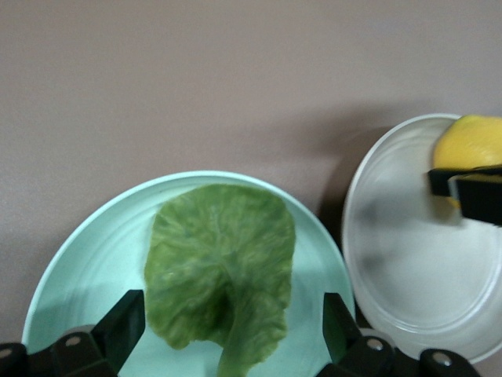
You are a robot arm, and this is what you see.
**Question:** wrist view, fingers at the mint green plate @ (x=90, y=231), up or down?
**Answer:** Direction: up.

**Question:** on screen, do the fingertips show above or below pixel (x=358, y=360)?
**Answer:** In the image, the fingertips are above pixel (x=358, y=360).

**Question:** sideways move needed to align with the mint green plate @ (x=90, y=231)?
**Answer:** Best guess: 9 cm left.

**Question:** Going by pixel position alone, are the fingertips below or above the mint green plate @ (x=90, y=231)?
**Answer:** The fingertips appear below the mint green plate @ (x=90, y=231) in the camera image.

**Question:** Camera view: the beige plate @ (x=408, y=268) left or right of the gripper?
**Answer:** From what I can see, right.

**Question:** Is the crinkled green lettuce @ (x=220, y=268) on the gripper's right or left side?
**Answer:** I'd say left.

